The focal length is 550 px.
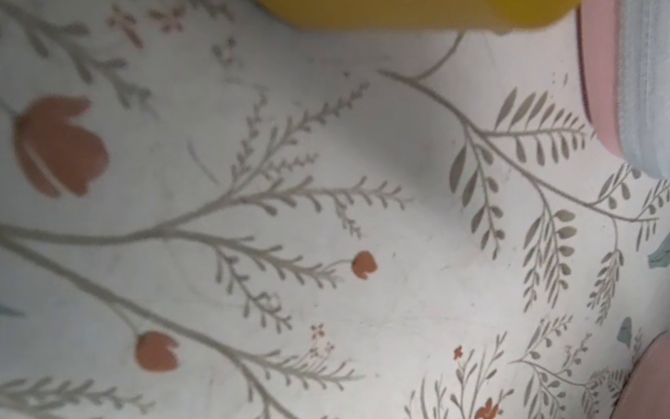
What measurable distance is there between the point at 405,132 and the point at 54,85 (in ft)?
0.201

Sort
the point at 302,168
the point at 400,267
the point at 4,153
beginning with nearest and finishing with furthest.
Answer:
the point at 4,153 < the point at 302,168 < the point at 400,267

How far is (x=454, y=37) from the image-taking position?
0.376 ft

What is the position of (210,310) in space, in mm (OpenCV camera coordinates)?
(-20, 16, 91)

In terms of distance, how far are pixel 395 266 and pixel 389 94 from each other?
0.033 m

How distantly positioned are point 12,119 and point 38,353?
0.028m

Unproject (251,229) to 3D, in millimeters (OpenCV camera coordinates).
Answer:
(-13, 4, 93)

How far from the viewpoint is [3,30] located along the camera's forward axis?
0.227 ft

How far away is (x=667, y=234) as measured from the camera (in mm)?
229

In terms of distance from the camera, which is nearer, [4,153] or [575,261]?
[4,153]

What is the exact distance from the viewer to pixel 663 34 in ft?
0.396

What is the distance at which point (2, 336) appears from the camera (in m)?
0.073

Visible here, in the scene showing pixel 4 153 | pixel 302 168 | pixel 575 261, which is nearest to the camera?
pixel 4 153

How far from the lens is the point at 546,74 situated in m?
0.140

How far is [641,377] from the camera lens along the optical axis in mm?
236

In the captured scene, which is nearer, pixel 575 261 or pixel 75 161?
pixel 75 161

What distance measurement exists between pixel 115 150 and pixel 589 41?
4.51 inches

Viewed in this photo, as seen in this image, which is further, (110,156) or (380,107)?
(380,107)

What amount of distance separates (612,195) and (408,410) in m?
0.104

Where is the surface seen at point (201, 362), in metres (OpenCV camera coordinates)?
(-0.022, 0.024, 0.092)

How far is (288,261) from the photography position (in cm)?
9.9

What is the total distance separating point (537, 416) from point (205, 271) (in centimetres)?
14.5

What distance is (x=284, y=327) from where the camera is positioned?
102 mm
